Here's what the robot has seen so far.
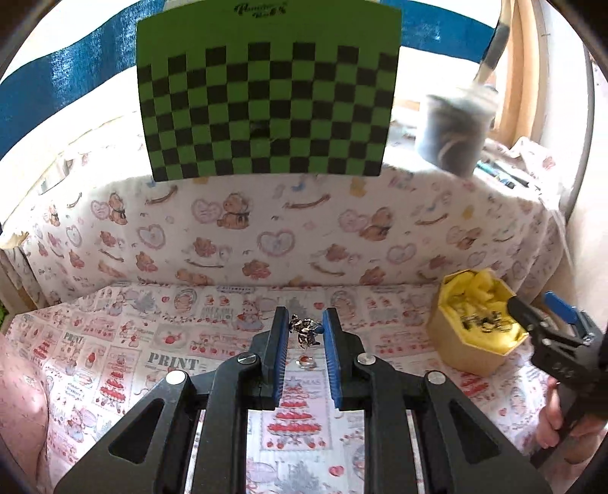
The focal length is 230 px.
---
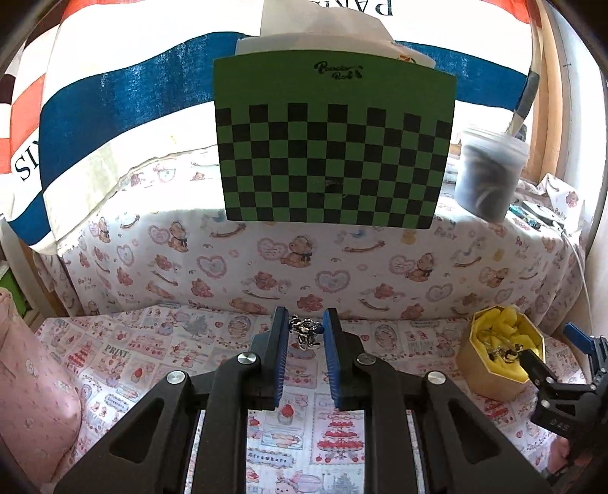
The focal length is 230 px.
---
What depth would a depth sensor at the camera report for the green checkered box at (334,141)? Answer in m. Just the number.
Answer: 0.145
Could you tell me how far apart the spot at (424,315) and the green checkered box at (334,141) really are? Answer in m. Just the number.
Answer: 0.244
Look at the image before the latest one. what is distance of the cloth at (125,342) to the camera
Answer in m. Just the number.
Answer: 0.180
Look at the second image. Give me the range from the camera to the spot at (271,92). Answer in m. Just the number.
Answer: 0.126
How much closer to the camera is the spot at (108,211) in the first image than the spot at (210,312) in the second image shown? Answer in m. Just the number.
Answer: 0.099
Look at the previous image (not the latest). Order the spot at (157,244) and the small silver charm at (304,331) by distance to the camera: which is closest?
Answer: small silver charm at (304,331)
